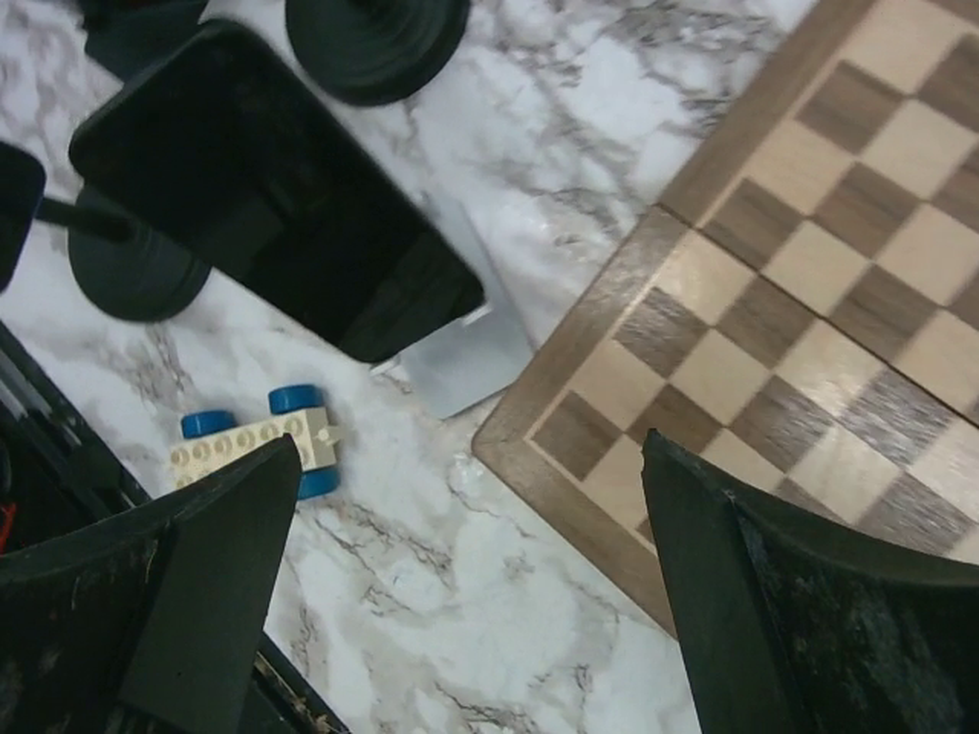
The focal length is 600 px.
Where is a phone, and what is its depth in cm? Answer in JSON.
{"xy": [276, 199], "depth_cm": 19.7}
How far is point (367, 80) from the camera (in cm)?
32.6
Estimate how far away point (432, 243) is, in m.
0.232
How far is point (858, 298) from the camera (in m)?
0.239
